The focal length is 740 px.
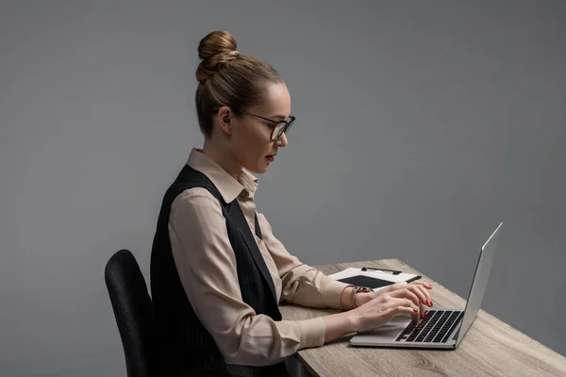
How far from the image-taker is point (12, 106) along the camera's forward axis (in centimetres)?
329

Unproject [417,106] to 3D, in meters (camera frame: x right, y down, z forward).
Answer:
(0.76, -0.46, 4.18)

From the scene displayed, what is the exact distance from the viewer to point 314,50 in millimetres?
3828

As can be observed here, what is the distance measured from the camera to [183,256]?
1.74 metres

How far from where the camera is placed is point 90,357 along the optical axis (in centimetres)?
358

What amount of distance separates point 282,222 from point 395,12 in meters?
1.30

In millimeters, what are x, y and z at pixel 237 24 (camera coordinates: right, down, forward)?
(-222, -800, 3611)

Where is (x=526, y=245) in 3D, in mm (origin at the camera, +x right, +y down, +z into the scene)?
(1490, 349, 4539)

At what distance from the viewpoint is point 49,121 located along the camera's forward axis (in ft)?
11.0

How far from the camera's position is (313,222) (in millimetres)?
4008

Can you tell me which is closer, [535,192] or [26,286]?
[26,286]

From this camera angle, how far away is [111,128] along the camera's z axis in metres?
3.43

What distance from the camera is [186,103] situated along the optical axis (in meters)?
3.56

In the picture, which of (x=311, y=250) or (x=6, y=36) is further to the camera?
(x=311, y=250)

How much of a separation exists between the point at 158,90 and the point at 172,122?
0.56 ft

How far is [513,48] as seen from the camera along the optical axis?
4340 millimetres

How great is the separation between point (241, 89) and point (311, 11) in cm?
208

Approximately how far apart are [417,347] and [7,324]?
230 cm

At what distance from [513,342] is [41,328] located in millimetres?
2390

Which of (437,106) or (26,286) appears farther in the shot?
(437,106)

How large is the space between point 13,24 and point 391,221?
7.38 ft
